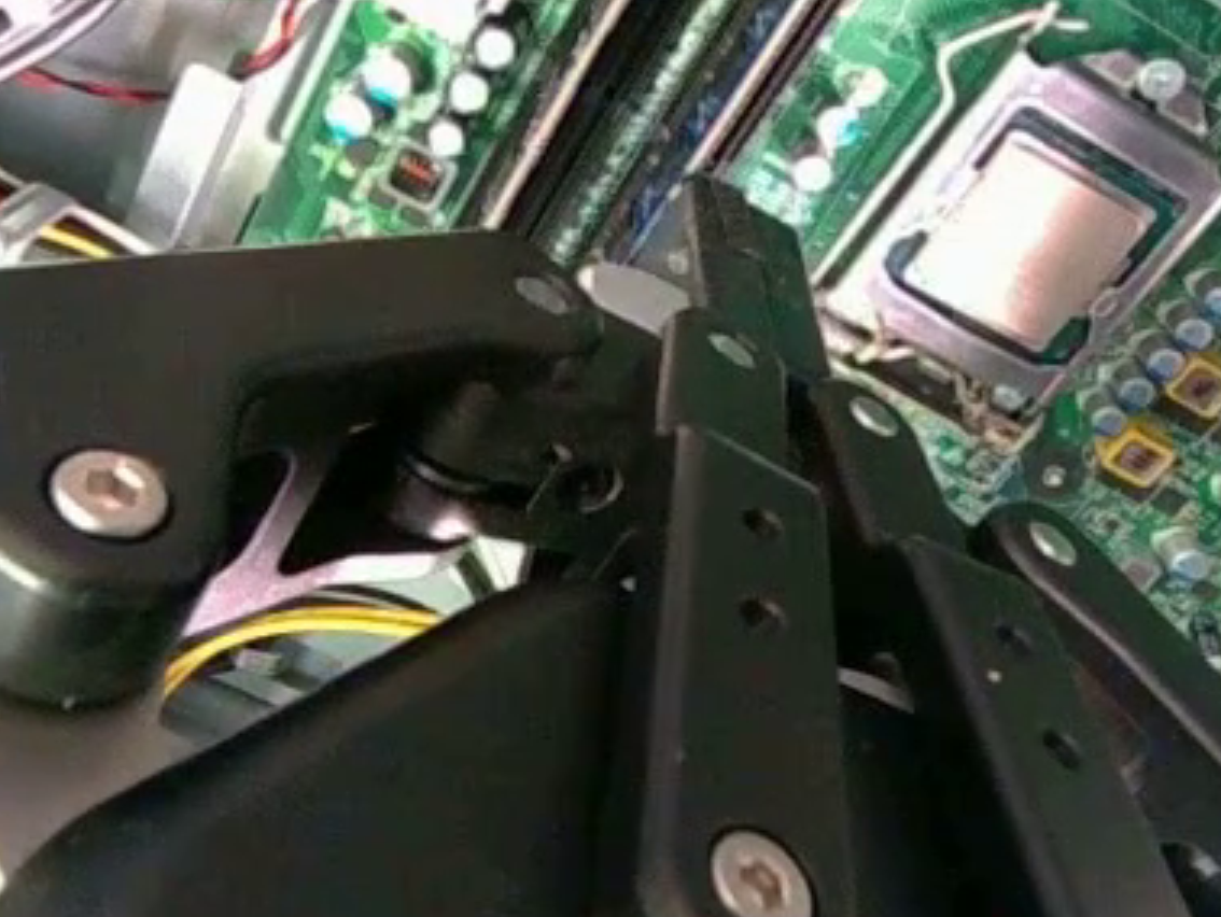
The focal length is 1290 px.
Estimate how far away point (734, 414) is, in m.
0.11
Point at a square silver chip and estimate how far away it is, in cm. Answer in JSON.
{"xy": [1028, 247], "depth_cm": 21.8}
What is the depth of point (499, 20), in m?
0.20
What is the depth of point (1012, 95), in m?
0.20
